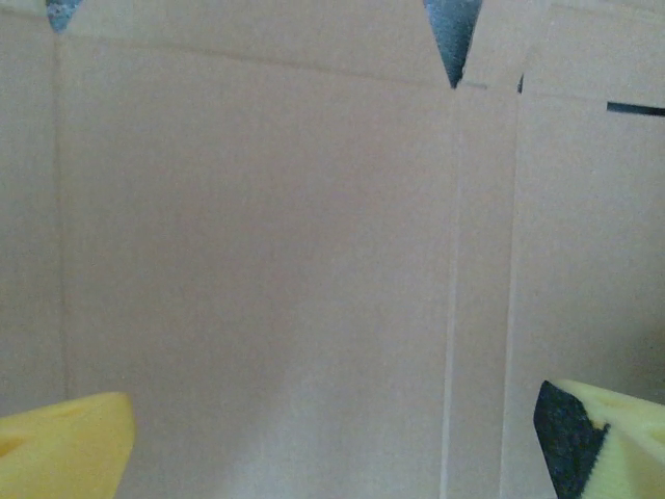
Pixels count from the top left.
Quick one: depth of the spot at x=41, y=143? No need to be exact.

12 centimetres.

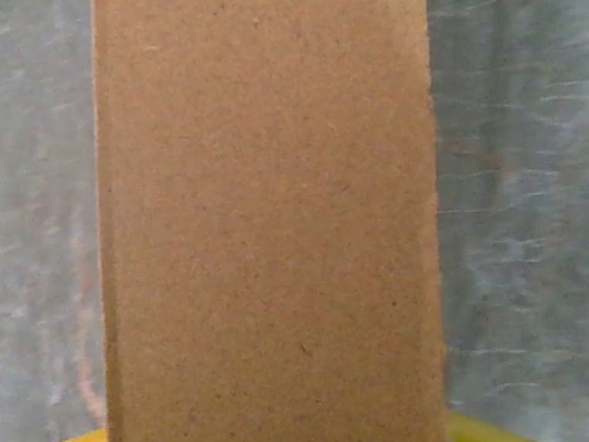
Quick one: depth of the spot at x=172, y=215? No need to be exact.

7 centimetres.

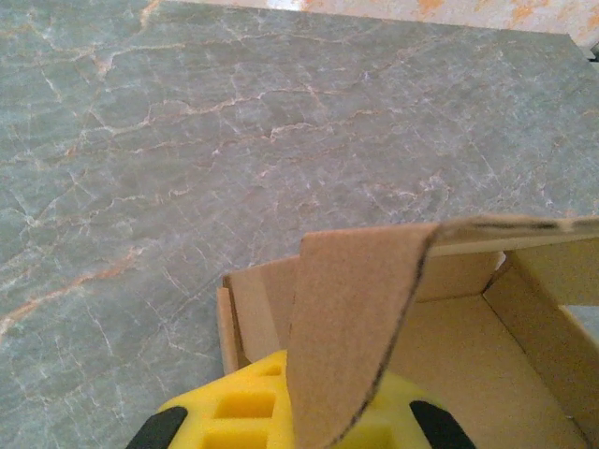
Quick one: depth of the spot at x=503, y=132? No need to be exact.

37 centimetres.

